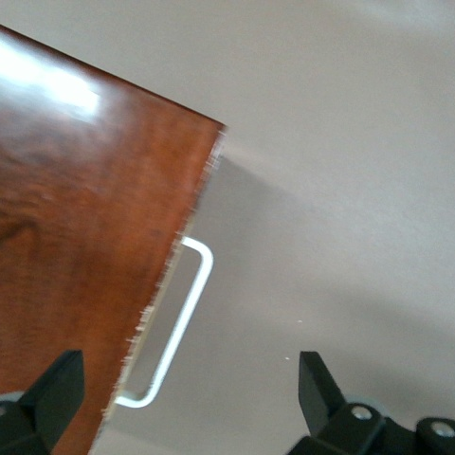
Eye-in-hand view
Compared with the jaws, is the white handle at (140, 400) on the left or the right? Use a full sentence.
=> To reach the white handle at (140, 400), the hand has to go left.
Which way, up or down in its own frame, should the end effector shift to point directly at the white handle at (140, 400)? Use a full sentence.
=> In the gripper's frame, the vertical direction toward the white handle at (140, 400) is down.
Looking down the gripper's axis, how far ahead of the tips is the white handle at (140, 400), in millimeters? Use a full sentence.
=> The remaining forward travel before the fingers are even with the white handle at (140, 400) is 321 millimeters.
